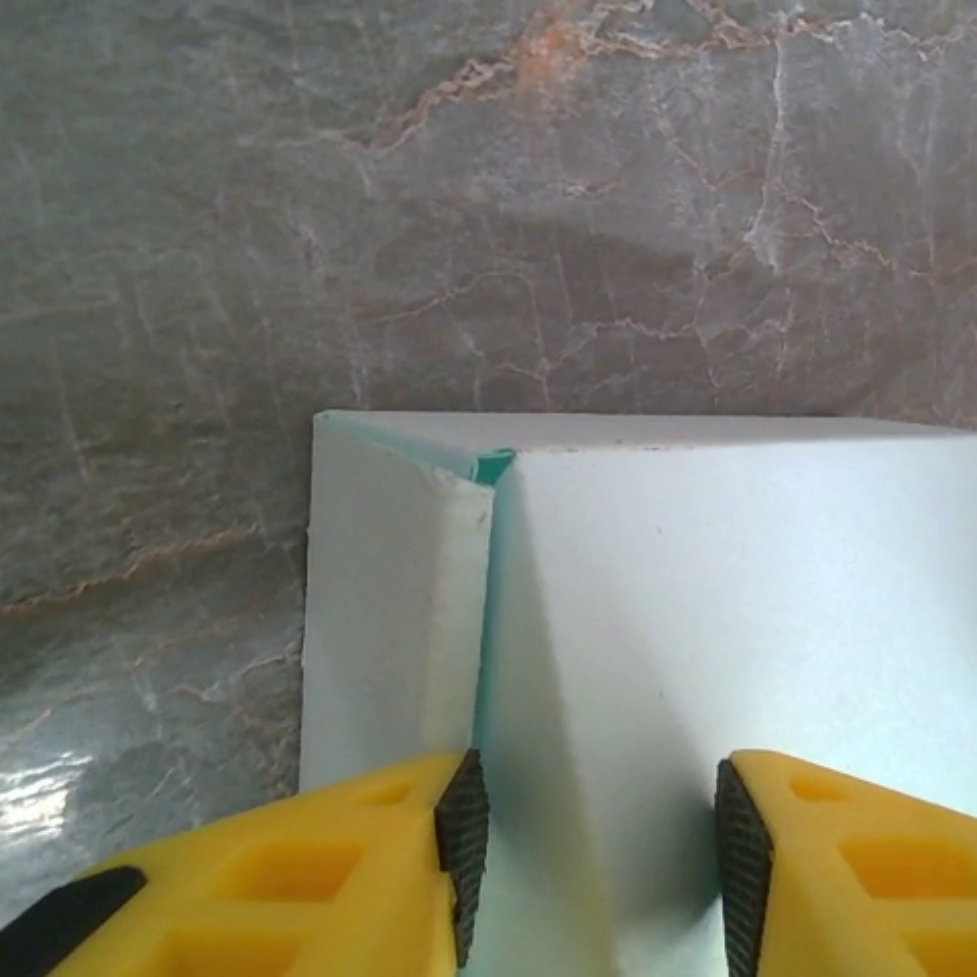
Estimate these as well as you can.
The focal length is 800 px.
1. What lateral offset do the fingertips have to make up to be aligned with the paper box located at (668, 591)? No need to be exact.
right: 1 centimetre
2. Relative to the claw's center line in the wrist camera, how far up or down is the paper box located at (668, 591)? No need to be exact.
up: 2 centimetres
